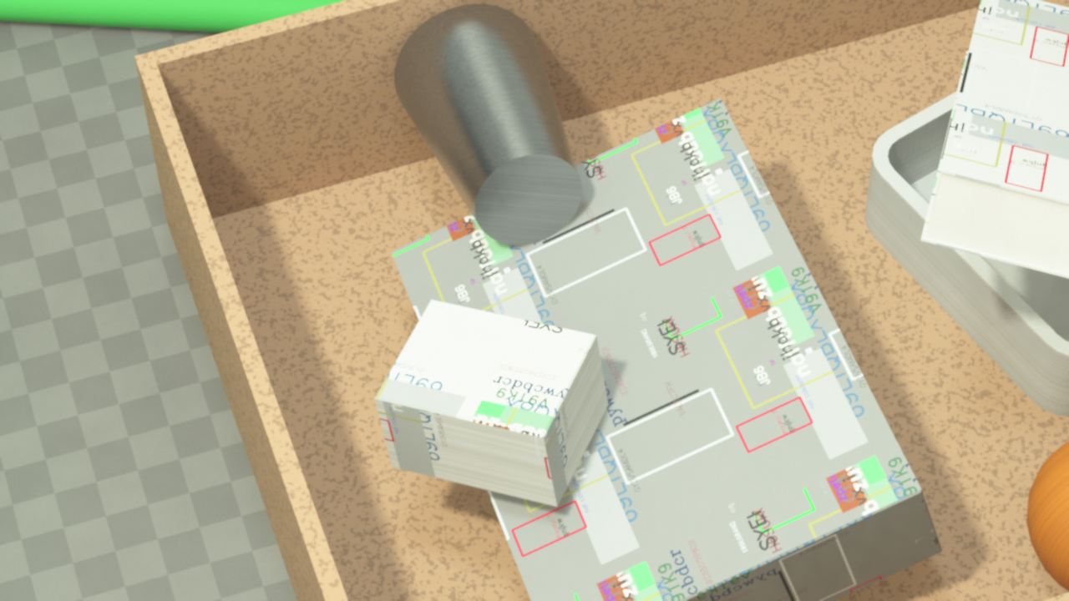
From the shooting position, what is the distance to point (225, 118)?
1283 millimetres

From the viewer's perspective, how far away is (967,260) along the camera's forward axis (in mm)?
1256

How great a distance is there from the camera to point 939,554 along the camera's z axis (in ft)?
3.995

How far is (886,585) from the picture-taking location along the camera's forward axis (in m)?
1.209

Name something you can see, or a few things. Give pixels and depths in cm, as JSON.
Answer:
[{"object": "cup", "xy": [491, 120], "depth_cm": 121.8}]

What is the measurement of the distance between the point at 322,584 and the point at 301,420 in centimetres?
19.7

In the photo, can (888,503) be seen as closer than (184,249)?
Yes

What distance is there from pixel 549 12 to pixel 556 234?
0.416 feet

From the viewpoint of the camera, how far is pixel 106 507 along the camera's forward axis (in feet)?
4.075

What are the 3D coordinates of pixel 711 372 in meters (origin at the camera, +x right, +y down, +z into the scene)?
(0.075, 0.031, 1.174)

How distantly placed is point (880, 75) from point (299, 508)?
17.16 inches

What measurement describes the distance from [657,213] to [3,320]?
0.319 m

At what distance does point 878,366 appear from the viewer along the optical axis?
1278mm

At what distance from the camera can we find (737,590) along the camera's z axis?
1132mm

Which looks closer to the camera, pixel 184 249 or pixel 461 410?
pixel 461 410

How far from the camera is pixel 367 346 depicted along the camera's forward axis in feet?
4.228

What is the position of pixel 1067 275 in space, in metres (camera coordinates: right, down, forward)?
(0.217, -0.010, 1.127)

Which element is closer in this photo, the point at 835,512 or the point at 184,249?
the point at 835,512
